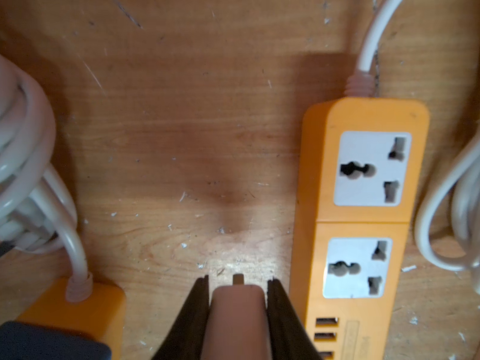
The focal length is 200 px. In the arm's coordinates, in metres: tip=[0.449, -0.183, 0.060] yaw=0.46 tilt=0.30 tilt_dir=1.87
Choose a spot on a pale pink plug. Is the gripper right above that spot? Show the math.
Pale pink plug: at (238, 315)
Spot straight below the gripper: (232, 243)
Offset right in the picture ≈ 0.000 m
Offset up in the picture ≈ 0.007 m, ignoring height (the point only appears below the landing spot because of the viewpoint)
Picture right, in the arm's axes = (cos(yaw), sin(yaw)) = (cos(0.46), sin(0.46)) = (0.896, 0.444)
Picture up, in the arm's axes = (-sin(yaw), cos(yaw)) = (-0.444, 0.896)
Move = offset right * picture right + offset up * picture up = 0.000 * (0.896, 0.444) + 0.007 * (-0.444, 0.896) = (-0.003, 0.006) m
New position = tip + move = (0.449, -0.183) + (-0.003, 0.006) = (0.446, -0.177) m
Length of the move = sqrt((-0.003)^2 + 0.006^2) = 0.007 m
Lined up (within 0.02 m)? 0.007 < 0.02, so yes
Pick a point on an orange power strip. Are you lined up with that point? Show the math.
Orange power strip: at (359, 203)
Spot straight below the gripper: (232, 243)
Offset right in the picture ≈ 0.063 m
Offset up in the picture ≈ 0.036 m
Picture right, in the arm's axes = (cos(yaw), sin(yaw)) = (cos(0.46), sin(0.46)) = (0.896, 0.444)
Picture up, in the arm's axes = (-sin(yaw), cos(yaw)) = (-0.444, 0.896)
Move = offset right * picture right + offset up * picture up = 0.063 * (0.896, 0.444) + 0.036 * (-0.444, 0.896) = (0.040, 0.060) m
New position = tip + move = (0.449, -0.183) + (0.040, 0.060) = (0.489, -0.123) m
Length of the move = sqrt(0.040^2 + 0.060^2) = 0.072 m
Lined up (within 0.02 m)? 0.072 >= 0.02, so no
